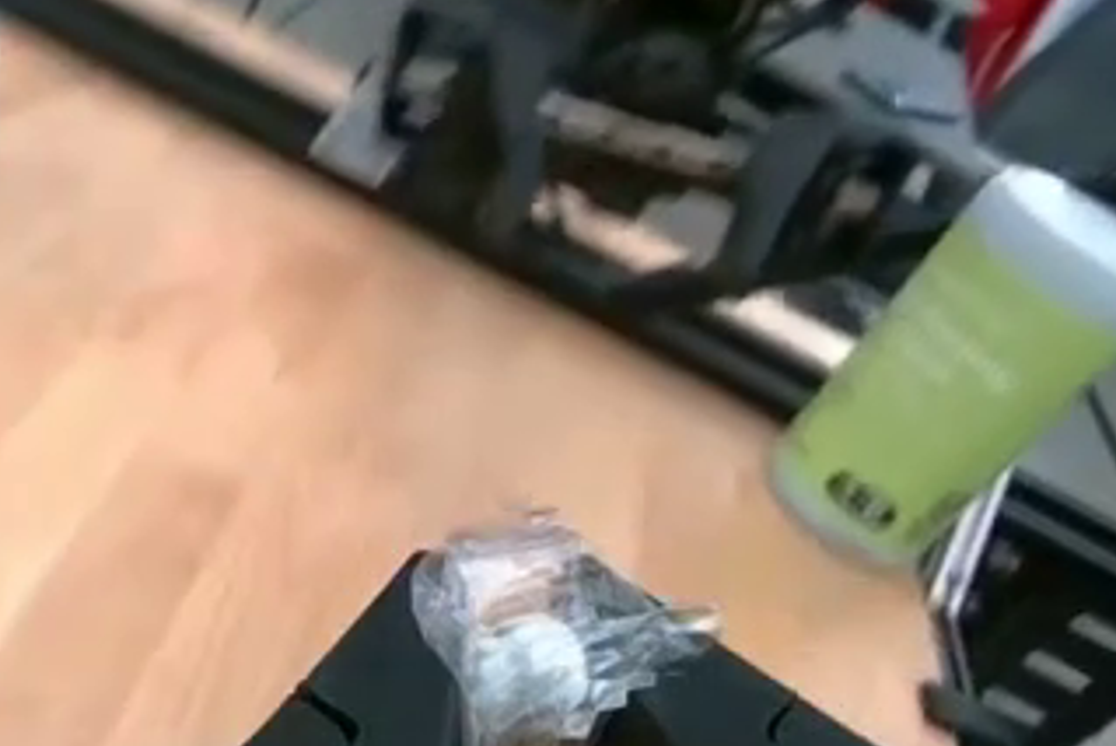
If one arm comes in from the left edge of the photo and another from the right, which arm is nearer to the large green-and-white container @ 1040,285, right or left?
right
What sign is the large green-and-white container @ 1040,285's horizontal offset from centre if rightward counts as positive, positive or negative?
positive
